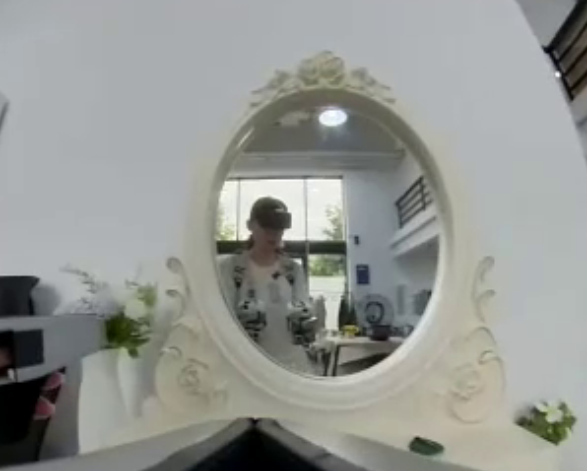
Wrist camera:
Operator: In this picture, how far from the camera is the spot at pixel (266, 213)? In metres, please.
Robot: 0.609 m
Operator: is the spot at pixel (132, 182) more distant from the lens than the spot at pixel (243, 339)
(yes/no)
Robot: Yes
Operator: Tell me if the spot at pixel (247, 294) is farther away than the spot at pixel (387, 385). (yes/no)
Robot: Yes
